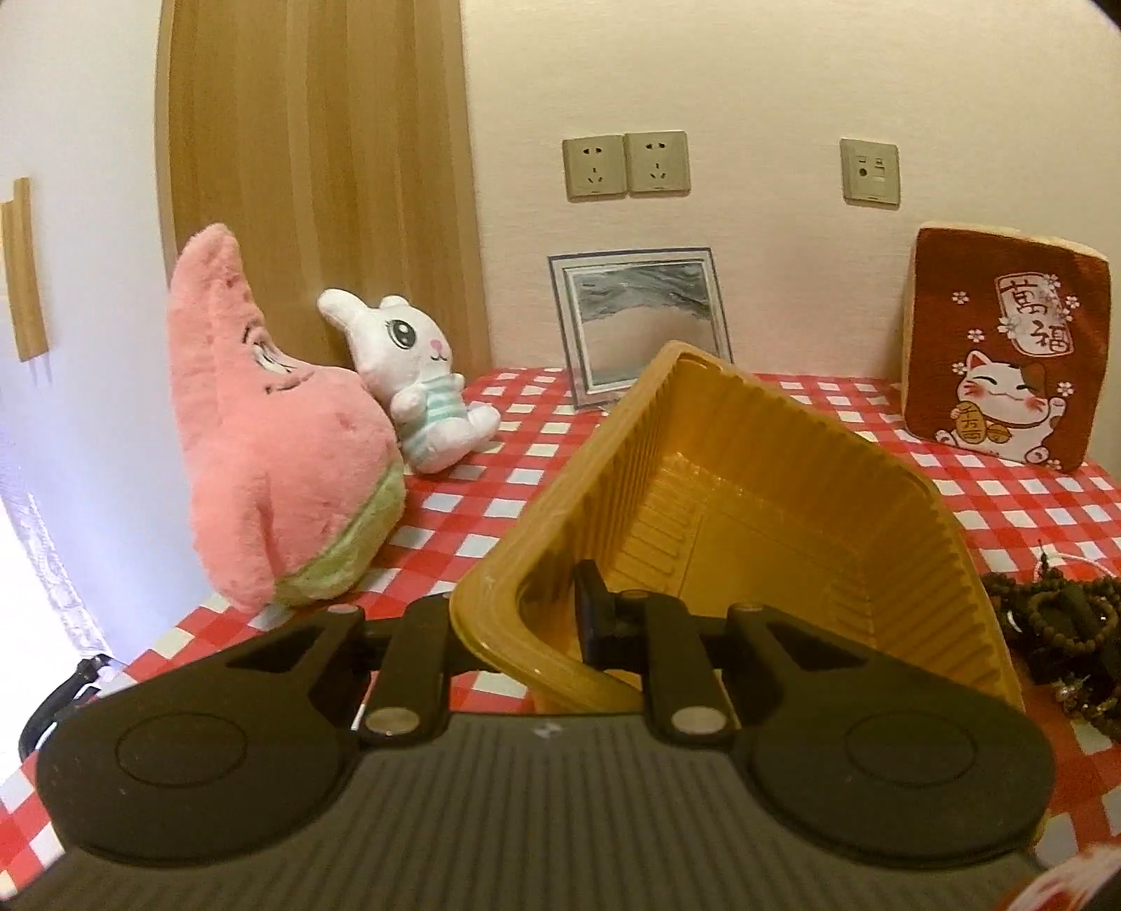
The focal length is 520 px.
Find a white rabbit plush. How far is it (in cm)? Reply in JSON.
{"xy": [421, 379], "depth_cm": 44.1}
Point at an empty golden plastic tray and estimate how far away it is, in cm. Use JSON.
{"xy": [742, 491], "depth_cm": 32.0}
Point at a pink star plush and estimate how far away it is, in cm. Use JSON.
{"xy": [281, 449], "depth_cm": 25.9}
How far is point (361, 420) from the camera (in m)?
0.30
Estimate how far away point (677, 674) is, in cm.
7.1
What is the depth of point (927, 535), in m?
0.23
